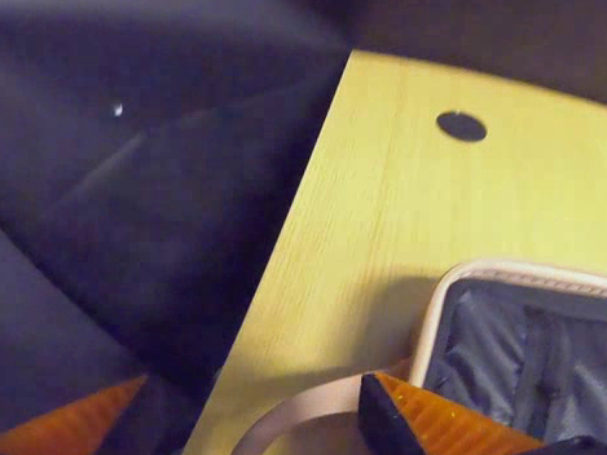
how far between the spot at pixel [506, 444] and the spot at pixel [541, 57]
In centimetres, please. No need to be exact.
Approximately 42 cm.
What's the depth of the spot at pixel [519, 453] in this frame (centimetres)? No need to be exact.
The camera is 8 cm from the spot at pixel [519, 453].
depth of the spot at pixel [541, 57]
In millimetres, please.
Depth: 352 mm.
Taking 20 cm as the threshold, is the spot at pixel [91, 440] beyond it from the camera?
no
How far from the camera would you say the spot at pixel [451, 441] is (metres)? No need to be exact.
Roughly 0.10 m.
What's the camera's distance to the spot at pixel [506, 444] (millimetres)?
Roughly 91 mm from the viewpoint.
